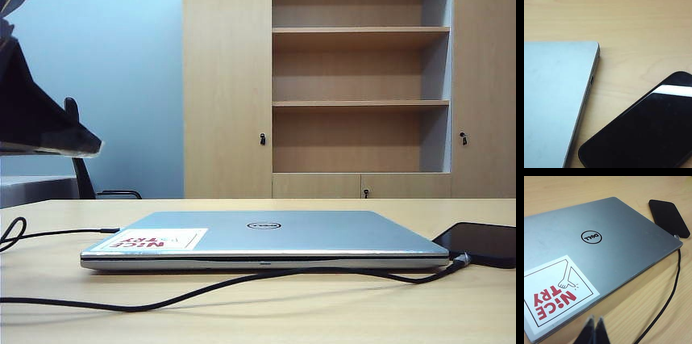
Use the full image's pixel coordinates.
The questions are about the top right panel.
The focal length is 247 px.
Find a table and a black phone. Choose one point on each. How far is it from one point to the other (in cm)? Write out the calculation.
Table: at (664, 19), depth: about 38.8 cm
Black phone: at (659, 138), depth: about 24.8 cm
Gap across the image: about 16.6 cm
Depth gap = 38.8 - 24.8 = 14.0 cm
Total distance = sqrt(gap across the image^2 + depth gap^2) = sqrt(16.6^2 + 14.0^2) = 21.7 cm
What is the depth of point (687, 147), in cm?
23.7
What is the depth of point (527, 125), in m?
0.286
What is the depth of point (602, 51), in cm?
37.2
